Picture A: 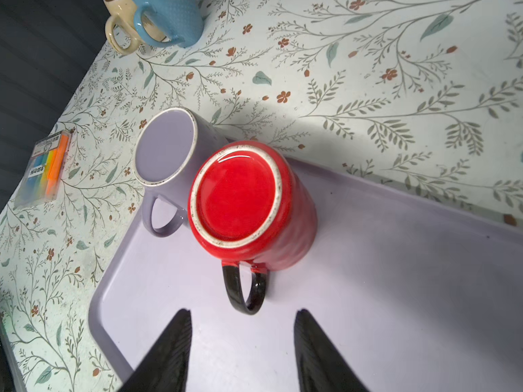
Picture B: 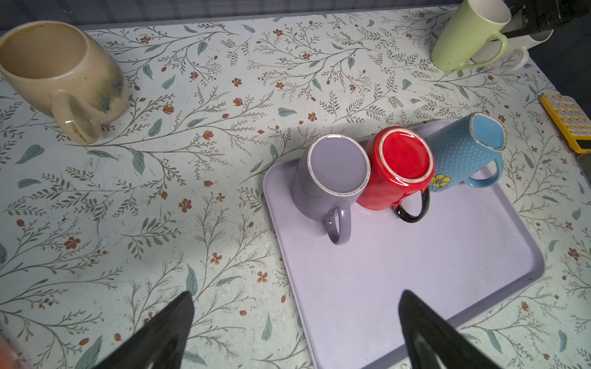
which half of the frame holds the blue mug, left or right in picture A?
left
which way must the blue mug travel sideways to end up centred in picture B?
left
